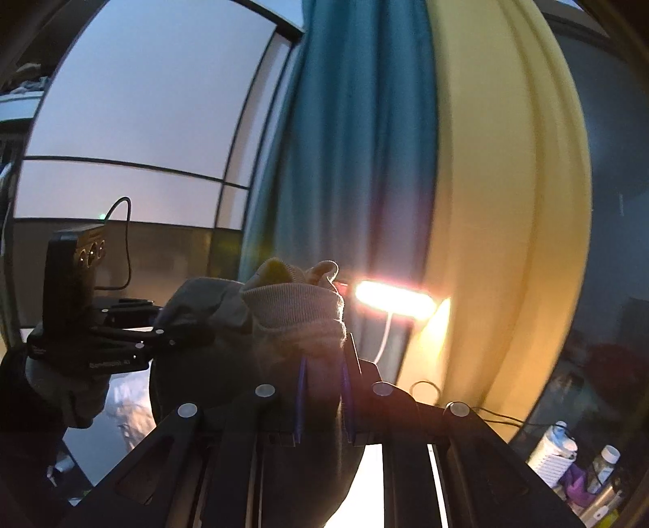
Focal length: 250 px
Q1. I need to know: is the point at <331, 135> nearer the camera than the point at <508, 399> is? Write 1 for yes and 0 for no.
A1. 0

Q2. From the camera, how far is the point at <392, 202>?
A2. Approx. 50.0 centimetres

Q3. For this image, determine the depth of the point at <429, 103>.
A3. Approx. 41.6 centimetres

